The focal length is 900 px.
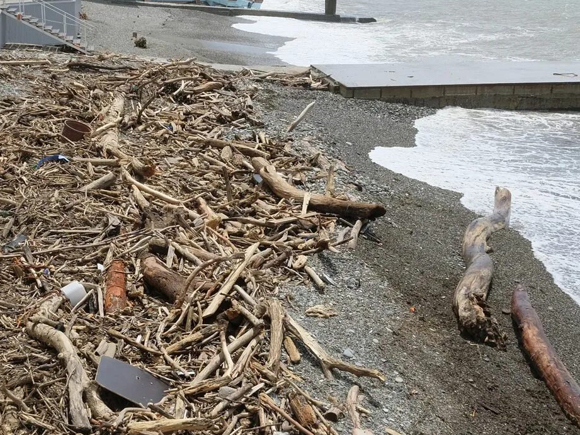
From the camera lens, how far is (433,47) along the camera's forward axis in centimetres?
5457

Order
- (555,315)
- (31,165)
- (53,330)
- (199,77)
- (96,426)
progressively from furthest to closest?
(199,77) > (31,165) > (555,315) > (53,330) > (96,426)

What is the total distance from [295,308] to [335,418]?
2.79 m

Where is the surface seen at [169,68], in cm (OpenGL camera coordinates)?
(-349, 428, -2594)

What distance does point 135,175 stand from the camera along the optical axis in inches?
664

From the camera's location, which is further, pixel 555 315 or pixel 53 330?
pixel 555 315

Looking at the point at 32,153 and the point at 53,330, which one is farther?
the point at 32,153

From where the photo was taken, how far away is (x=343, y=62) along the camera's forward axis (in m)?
45.5

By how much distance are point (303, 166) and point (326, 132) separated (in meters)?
5.19

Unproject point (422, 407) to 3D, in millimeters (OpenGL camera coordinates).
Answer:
(1619, -2338, -11111)

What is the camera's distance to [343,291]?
542 inches

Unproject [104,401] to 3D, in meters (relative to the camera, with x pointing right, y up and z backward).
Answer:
(-1.96, -1.93, -9.31)

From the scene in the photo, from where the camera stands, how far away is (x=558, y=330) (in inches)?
561

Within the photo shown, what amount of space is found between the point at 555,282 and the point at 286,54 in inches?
1255

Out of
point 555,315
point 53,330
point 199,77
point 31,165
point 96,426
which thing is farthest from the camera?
point 199,77

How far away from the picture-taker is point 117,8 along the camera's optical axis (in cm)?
6072

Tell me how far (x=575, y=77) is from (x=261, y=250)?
24.0 meters

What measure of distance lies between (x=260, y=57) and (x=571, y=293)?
99.5 ft

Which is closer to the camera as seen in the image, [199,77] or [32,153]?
[32,153]

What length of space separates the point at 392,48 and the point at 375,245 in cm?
3800

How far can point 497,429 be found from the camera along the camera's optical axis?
1120 centimetres

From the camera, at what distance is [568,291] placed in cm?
1594

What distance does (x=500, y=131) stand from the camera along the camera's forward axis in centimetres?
2951
